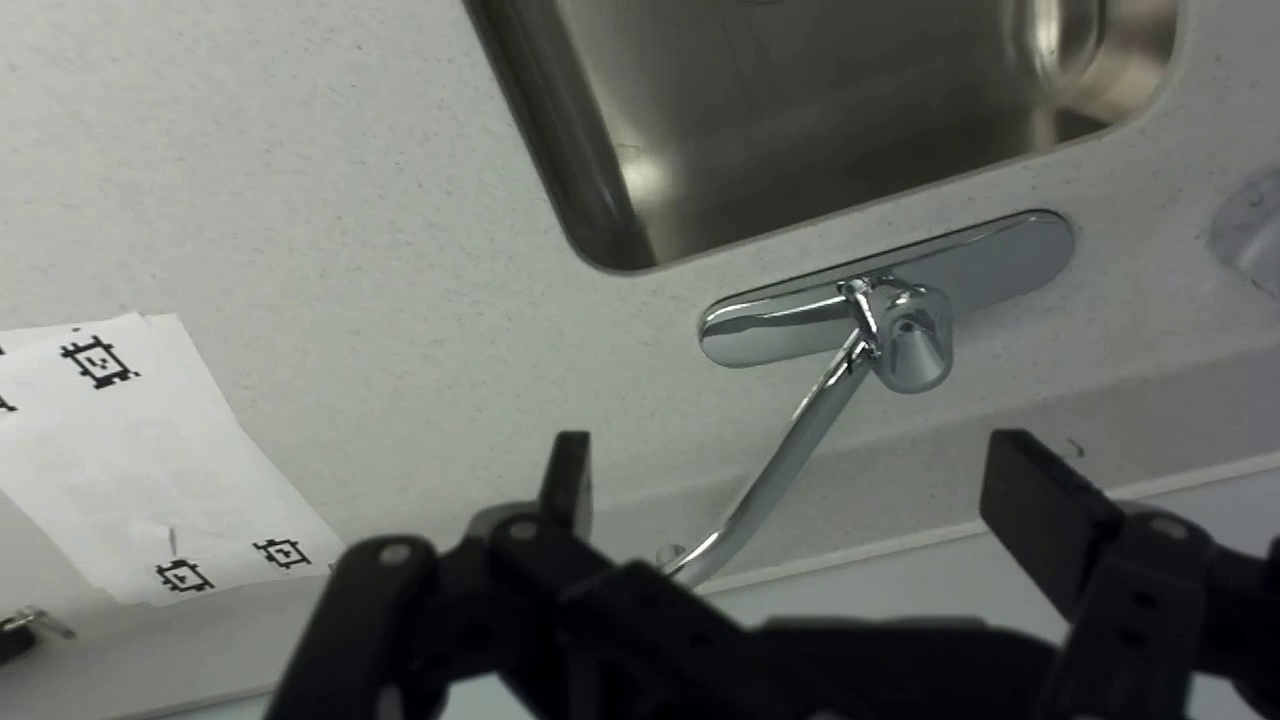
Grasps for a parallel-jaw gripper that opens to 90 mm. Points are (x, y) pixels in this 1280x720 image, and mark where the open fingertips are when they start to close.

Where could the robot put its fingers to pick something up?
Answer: [[852, 339], [956, 324]]

